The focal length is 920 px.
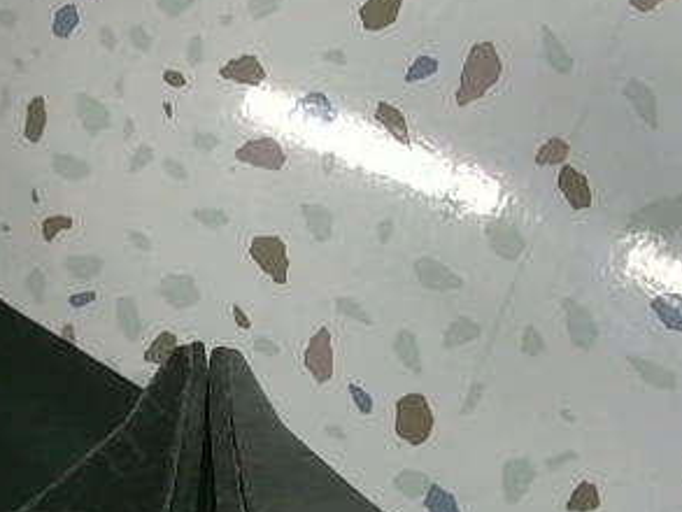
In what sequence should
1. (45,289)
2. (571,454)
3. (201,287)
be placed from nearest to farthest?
(571,454)
(201,287)
(45,289)

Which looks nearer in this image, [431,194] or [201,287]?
[431,194]

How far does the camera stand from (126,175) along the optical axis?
366 millimetres

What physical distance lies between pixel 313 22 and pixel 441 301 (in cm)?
10.5

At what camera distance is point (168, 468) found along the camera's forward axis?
0.090 m

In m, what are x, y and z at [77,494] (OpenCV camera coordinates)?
(-0.025, 0.022, 0.083)

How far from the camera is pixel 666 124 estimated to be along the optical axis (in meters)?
0.273

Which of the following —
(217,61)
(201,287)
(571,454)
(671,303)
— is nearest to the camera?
(671,303)

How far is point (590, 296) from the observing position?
0.292 metres

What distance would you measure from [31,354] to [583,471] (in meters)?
0.243

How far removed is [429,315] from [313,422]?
0.066 metres

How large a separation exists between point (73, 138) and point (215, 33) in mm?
84

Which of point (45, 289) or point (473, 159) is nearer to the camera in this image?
point (473, 159)

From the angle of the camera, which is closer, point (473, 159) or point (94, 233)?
point (473, 159)

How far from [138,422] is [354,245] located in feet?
0.729

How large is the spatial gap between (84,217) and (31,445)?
11.8 centimetres

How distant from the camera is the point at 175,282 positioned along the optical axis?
36.4cm

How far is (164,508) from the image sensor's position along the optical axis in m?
0.080

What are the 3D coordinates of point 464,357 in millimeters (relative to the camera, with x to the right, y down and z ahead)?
(40, 34, 314)

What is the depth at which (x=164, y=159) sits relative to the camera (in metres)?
0.355

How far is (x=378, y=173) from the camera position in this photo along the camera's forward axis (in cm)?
31.6

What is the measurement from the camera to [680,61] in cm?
26.8

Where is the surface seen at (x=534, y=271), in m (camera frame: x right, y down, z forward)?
(0.060, 0.005, 0.298)
